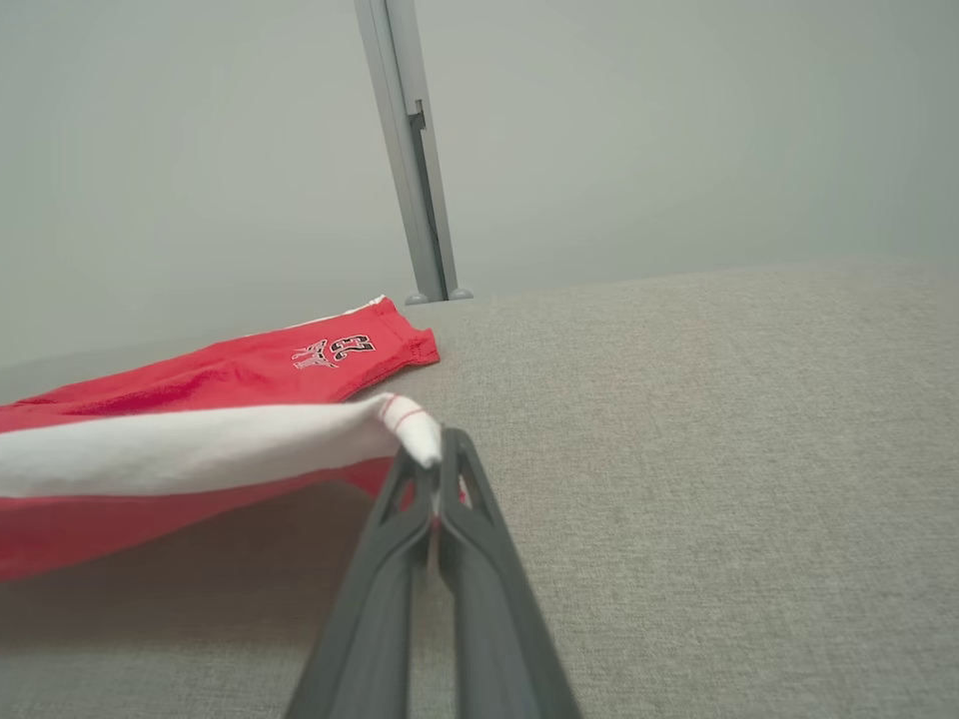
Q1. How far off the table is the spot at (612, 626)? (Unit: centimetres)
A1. 0.0 centimetres

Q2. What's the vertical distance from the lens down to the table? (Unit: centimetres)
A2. 17.7 centimetres

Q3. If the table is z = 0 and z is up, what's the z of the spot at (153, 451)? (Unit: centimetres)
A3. 11.1 centimetres

